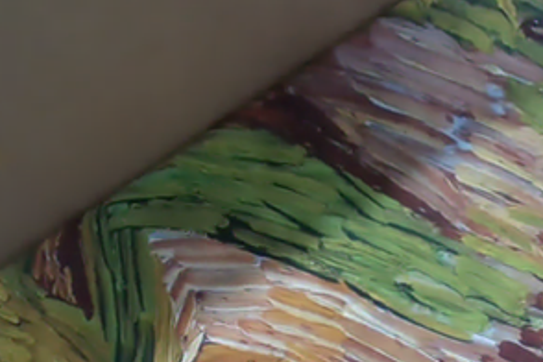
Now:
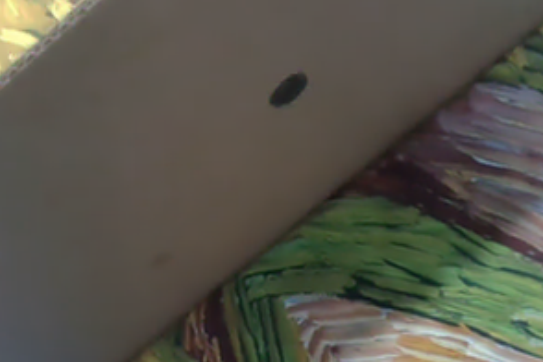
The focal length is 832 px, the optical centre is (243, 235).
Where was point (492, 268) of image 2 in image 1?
[379, 223]
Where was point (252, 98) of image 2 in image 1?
out of view
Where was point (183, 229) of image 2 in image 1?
[15, 118]
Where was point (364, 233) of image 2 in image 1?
[243, 169]
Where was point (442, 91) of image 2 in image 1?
[339, 18]
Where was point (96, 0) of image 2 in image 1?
out of view
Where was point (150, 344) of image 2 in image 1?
out of view
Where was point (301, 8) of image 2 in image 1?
out of view
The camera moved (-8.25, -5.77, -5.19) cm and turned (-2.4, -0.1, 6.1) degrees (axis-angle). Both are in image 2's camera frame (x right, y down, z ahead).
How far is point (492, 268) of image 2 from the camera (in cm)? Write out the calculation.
Same point in image 1: (379, 223)
Lens distortion: small
Without the rotation = (379, 223) rotated by (2.4, 0.1, -6.1) degrees = (377, 174)
Shift in x = 377 - 492 = -115 px
Pixels from centre = 377 - 243 = 134 px
Depth = (focal length * move right - pixels from centre * move ahead) / shift = (832 * (-8.25) - 134 * (-5.19)) / (-115) = (-6864 - (-695.46)) / (-115) = -6168.54 / (-115) = 53.6 cm
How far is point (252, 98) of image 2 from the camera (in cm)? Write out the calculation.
Same point in image 1: out of view, so can't triangulate
Depth: about 38.9 cm
